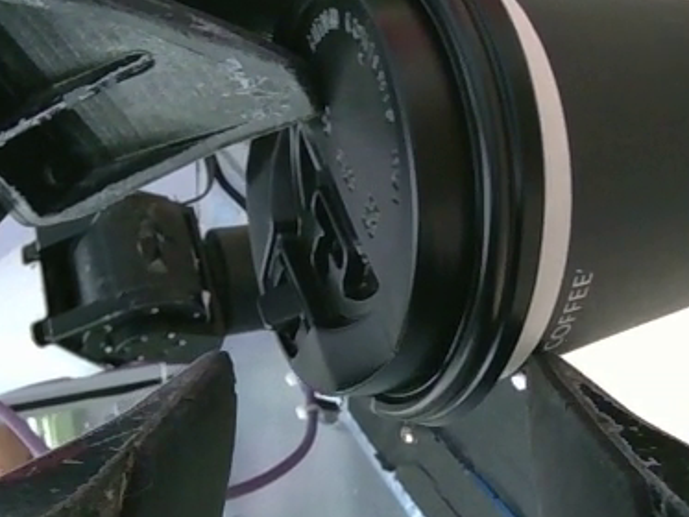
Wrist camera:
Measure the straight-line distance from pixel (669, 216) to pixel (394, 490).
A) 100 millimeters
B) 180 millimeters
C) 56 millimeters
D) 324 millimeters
D)

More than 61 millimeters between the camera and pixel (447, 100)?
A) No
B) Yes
B)

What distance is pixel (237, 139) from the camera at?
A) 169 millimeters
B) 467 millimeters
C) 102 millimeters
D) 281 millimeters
A)

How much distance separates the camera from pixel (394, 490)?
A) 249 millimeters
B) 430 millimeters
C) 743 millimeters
B)

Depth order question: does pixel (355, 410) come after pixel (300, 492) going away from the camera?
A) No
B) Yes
A)

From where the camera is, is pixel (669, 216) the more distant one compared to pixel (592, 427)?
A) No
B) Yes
B)

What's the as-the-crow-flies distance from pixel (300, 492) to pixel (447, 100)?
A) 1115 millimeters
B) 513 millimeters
B)

